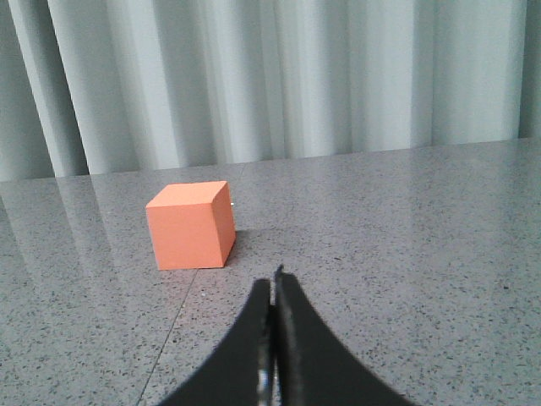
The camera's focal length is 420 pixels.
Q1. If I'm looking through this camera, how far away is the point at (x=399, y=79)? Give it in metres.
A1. 0.655 metres

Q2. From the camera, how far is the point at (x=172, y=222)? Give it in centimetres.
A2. 35.9 centimetres

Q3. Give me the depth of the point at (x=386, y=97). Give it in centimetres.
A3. 67.5 centimetres

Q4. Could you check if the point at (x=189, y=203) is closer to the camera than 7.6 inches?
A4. No

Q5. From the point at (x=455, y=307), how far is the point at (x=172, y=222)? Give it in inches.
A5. 9.0 inches

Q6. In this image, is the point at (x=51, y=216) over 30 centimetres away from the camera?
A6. Yes

